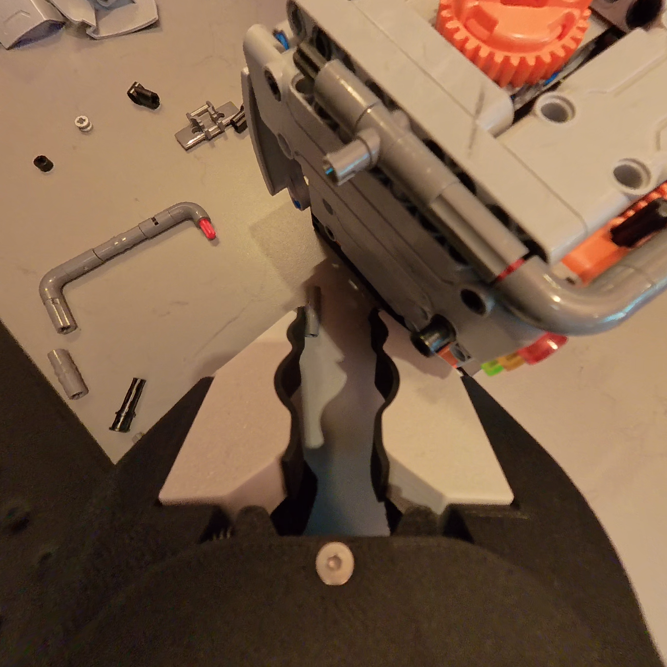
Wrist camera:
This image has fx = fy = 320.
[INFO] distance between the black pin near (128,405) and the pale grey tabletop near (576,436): 7.8in
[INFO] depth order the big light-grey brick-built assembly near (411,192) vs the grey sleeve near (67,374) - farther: the grey sleeve
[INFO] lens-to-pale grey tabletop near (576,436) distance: 5.4in
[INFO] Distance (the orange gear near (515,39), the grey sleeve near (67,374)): 7.4in
